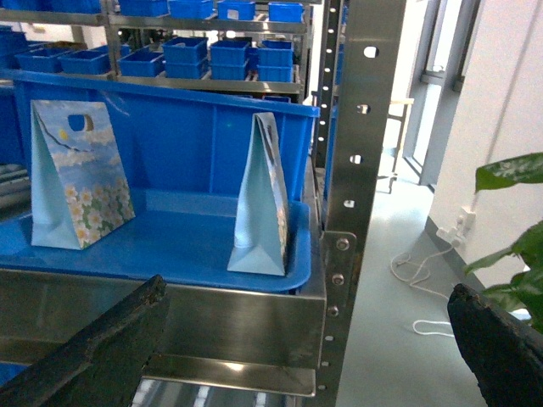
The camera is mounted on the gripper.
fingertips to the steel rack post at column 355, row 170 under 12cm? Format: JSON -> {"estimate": false}
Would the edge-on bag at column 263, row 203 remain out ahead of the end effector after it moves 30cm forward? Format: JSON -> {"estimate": false}
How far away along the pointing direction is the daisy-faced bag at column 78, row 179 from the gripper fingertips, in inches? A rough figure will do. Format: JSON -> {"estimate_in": 10}
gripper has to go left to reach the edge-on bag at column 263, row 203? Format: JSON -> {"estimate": true}
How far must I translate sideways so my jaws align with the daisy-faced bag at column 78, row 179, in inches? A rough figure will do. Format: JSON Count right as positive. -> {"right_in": -9}
